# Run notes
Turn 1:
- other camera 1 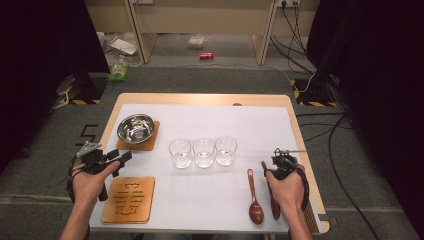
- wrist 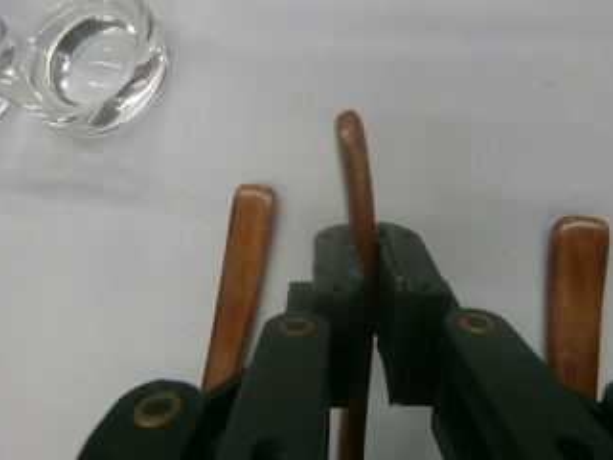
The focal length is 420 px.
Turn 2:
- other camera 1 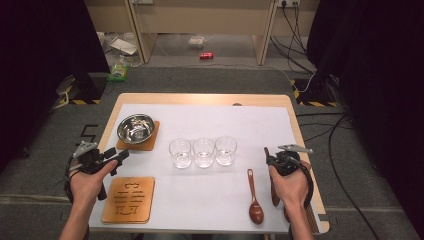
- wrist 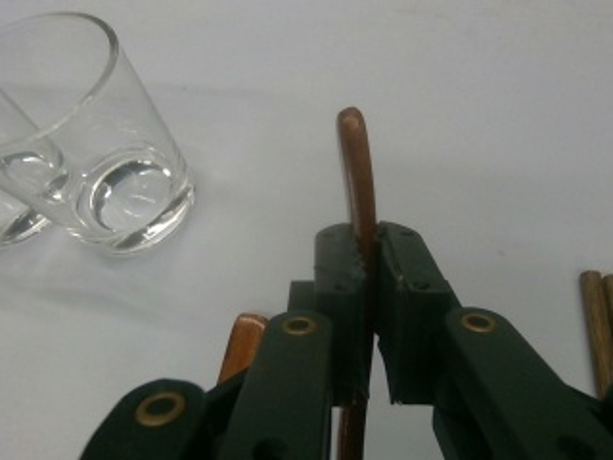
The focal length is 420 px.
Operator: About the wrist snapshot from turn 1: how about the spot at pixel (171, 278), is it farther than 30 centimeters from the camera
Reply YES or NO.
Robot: NO.
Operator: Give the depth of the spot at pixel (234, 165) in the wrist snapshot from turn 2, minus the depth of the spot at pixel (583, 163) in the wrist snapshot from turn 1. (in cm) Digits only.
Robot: 9.5
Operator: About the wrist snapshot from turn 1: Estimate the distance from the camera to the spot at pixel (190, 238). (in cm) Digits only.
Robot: 16.0
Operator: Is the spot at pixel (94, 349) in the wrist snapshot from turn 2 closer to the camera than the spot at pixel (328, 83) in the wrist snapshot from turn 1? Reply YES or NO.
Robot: NO.
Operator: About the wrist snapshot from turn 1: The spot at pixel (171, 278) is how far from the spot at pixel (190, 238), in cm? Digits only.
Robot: 1.7
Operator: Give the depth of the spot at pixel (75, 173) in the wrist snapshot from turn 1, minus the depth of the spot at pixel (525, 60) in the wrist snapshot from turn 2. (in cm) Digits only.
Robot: -4.9
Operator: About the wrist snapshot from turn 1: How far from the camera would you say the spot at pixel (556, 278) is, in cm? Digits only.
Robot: 12.3
